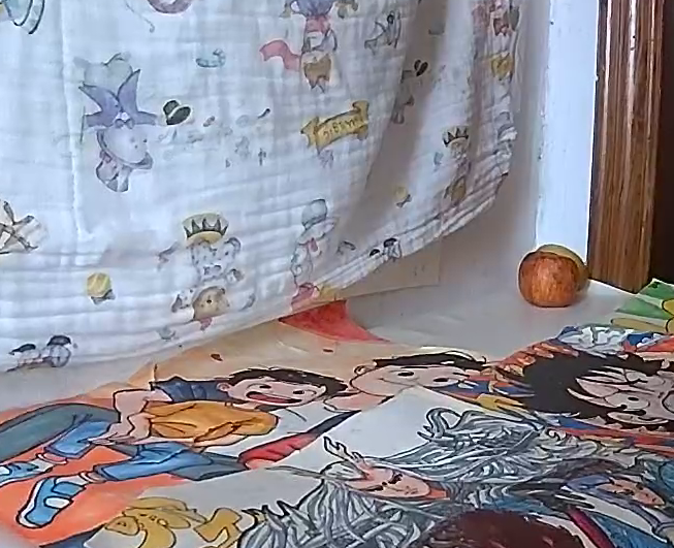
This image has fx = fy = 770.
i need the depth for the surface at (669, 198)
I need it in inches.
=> Looks like 34.6 in.
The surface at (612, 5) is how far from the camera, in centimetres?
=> 81.8 cm from the camera.
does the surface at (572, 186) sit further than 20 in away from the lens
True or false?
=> true
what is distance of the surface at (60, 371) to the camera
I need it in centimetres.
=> It's roughly 42.2 cm from the lens.
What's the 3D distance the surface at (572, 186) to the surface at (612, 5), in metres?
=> Around 0.225 m.
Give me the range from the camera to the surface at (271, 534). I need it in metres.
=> Around 0.258 m.
